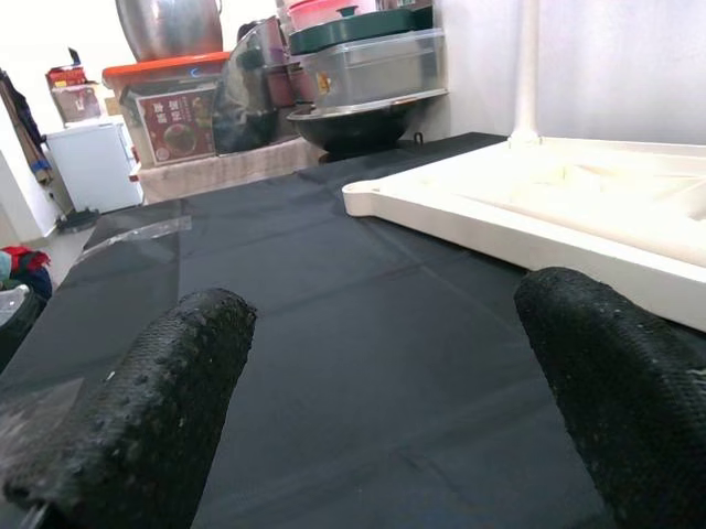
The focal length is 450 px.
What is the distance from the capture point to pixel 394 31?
1.042 m

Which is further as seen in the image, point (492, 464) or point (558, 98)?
point (558, 98)

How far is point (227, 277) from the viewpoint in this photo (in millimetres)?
494

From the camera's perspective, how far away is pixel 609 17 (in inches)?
27.15

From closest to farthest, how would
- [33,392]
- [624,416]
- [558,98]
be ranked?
[624,416] < [33,392] < [558,98]

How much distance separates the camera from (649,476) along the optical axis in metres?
0.065

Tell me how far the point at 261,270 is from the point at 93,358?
18.1cm

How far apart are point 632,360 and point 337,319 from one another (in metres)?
0.317

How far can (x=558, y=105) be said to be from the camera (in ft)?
2.676

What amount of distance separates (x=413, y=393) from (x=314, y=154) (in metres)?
1.127

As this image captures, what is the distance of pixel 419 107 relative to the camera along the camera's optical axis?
1.207 meters

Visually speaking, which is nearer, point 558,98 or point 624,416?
point 624,416

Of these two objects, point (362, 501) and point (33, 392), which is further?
point (33, 392)

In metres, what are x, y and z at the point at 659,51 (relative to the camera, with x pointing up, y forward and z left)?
(0.288, 0.640, -0.421)

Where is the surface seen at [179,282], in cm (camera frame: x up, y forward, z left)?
(-2.8, 49.8, 19.9)

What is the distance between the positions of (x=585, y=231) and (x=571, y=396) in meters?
0.356

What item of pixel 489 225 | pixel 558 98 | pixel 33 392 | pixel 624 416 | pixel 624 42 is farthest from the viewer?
pixel 558 98

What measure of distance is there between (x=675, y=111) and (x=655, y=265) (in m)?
0.462

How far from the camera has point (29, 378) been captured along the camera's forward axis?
1.194ft

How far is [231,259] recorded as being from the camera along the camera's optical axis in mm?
541

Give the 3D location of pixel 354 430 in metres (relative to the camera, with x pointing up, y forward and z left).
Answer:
(-0.100, 0.259, 0.003)

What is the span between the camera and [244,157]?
1.341 meters

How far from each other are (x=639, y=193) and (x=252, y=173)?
1090 mm
